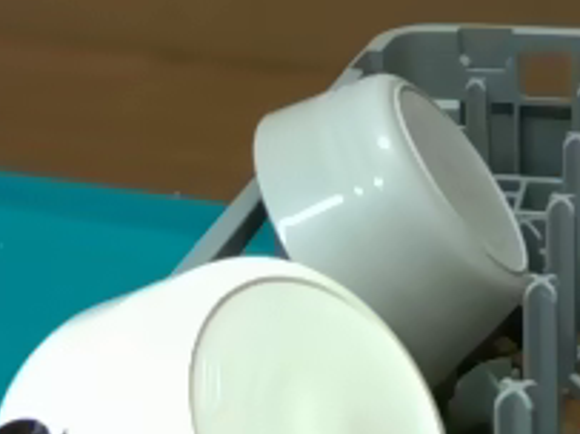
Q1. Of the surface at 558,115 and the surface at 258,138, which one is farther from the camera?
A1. surface at 558,115

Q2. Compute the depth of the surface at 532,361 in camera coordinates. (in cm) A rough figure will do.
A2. 30

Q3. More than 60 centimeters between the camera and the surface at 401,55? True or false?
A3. False

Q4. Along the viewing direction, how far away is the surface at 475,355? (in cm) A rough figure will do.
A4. 36

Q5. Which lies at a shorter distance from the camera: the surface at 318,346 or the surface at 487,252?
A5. surface at 318,346

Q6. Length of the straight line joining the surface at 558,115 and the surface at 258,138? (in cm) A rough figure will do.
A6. 22

